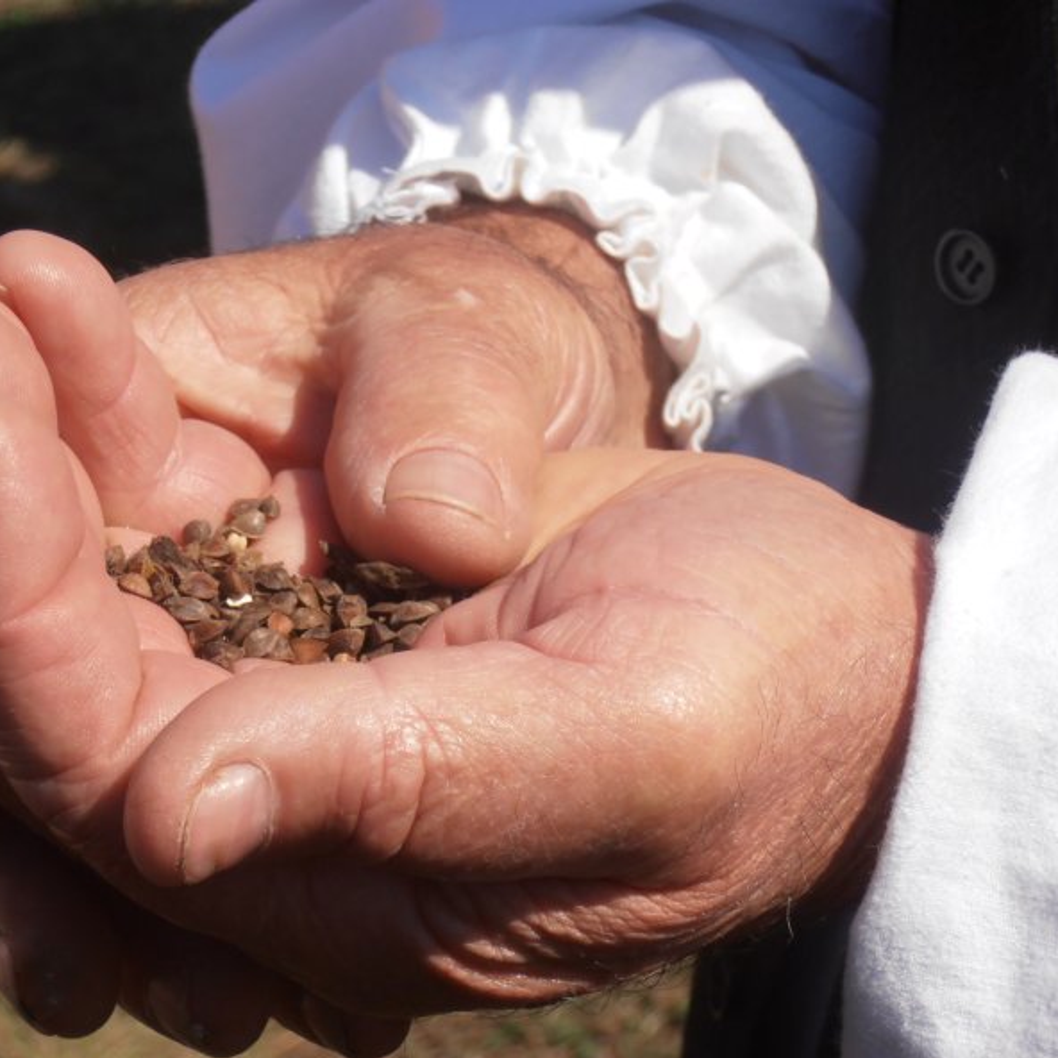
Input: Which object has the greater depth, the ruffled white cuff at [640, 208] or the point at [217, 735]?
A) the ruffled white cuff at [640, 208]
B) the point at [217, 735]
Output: A
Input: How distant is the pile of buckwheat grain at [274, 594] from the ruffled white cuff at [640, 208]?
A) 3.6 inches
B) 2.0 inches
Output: A
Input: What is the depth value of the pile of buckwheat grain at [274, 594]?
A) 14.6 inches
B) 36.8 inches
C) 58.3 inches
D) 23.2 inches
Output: A
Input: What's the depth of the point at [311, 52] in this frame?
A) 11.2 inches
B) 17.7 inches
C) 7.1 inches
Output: B
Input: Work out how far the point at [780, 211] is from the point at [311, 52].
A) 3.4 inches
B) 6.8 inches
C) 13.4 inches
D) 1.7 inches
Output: A
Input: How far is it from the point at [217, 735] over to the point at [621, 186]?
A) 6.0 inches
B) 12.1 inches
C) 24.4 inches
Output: A
